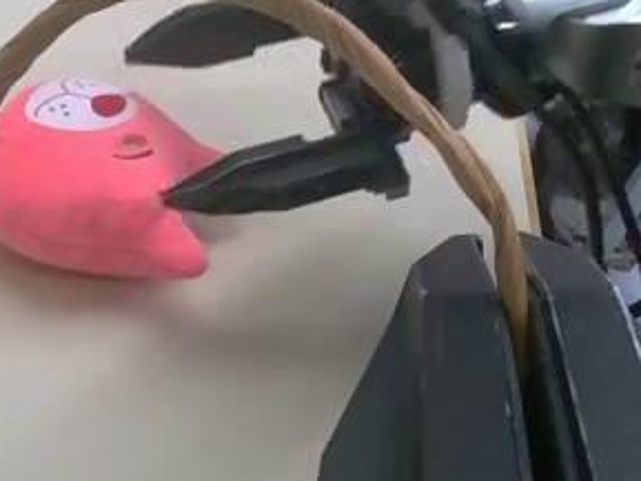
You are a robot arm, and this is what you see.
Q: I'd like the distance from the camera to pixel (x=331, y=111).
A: About 346 millimetres from the camera.
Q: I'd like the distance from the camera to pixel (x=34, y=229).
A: About 324 millimetres from the camera.
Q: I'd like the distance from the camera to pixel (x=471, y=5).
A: About 319 millimetres from the camera.
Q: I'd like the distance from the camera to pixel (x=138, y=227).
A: About 340 millimetres from the camera.
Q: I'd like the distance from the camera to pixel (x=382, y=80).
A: About 89 millimetres from the camera.
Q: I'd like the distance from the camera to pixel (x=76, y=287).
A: About 362 millimetres from the camera.
